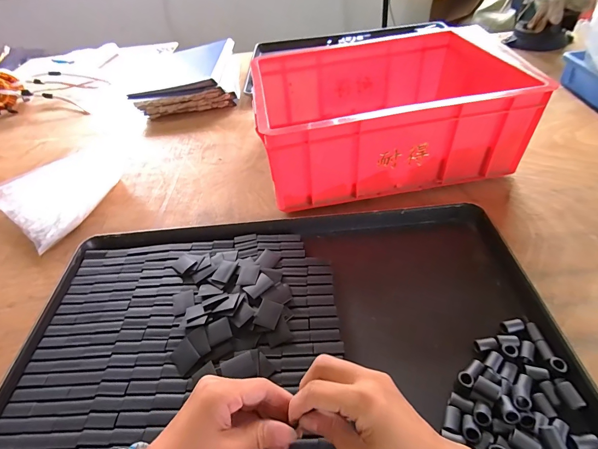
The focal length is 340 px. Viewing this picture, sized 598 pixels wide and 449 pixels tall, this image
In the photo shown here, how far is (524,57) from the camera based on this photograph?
34.72 inches

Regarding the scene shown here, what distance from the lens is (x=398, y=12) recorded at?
7.714 feet

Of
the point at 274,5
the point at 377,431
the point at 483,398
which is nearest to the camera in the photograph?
the point at 377,431

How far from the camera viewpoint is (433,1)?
2238 millimetres

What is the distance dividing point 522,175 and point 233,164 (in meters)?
0.50

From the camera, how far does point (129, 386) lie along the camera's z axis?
352 mm

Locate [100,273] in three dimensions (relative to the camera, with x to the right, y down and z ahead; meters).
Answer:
(-0.281, 0.070, 0.469)

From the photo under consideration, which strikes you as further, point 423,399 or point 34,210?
point 34,210

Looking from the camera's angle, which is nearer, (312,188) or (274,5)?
(312,188)

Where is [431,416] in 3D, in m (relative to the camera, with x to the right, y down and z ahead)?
(0.124, 0.180, 0.319)

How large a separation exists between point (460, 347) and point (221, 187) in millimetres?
450

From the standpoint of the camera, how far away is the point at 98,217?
1.887 ft

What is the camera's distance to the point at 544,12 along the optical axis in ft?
2.81

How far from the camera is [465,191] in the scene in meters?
0.53

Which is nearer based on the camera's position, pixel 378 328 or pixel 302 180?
pixel 378 328

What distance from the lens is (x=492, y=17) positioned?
187.4cm

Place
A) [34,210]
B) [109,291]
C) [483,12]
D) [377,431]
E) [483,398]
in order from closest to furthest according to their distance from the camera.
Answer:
[377,431]
[483,398]
[109,291]
[34,210]
[483,12]

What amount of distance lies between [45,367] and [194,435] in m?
0.25

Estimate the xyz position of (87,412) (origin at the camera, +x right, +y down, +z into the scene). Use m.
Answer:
(-0.216, 0.192, 0.338)

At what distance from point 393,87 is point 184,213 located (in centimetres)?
49.3

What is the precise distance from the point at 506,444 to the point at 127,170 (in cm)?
70.5

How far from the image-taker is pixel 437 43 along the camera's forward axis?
64.7 cm

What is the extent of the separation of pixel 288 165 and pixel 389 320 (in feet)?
0.81
